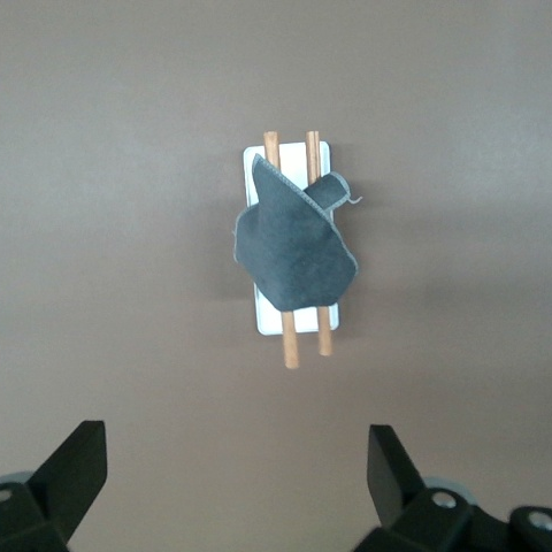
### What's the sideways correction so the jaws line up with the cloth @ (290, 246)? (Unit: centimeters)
Should be 3 centimeters right.

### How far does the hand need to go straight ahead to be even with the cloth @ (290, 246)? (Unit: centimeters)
29 centimeters.

